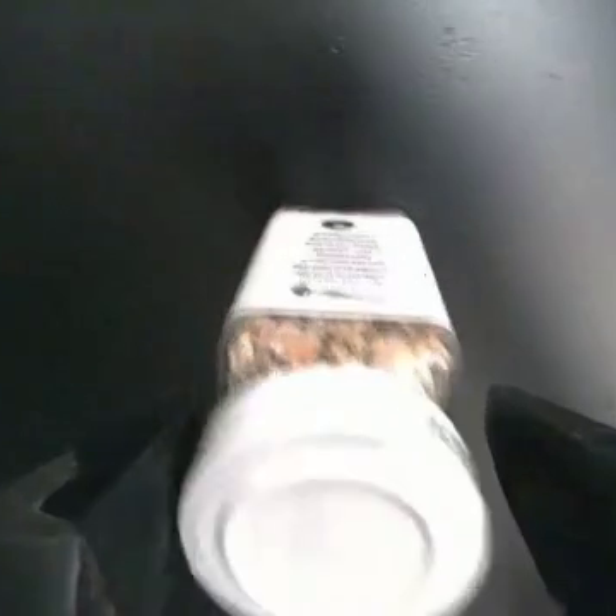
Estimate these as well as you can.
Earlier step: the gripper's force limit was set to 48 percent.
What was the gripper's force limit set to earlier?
48 percent
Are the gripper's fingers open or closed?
Open, with the fingers apart
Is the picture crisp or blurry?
Blurry, especially in the foreground
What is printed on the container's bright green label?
The label is white, not green; it has small dark print
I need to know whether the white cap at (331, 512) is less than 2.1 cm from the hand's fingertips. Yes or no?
no
